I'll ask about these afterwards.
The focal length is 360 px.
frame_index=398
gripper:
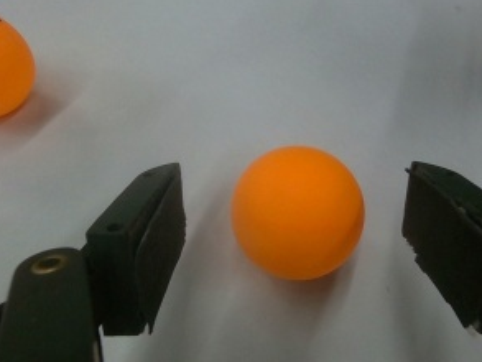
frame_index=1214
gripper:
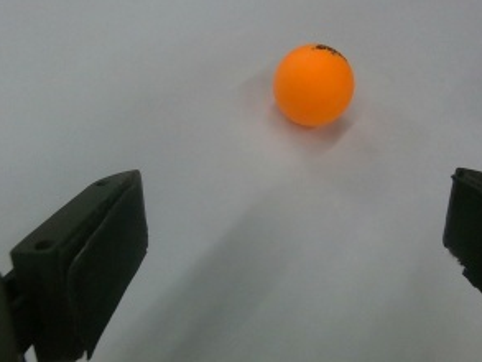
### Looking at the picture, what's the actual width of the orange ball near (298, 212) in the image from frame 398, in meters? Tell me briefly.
Looks like 0.038m.

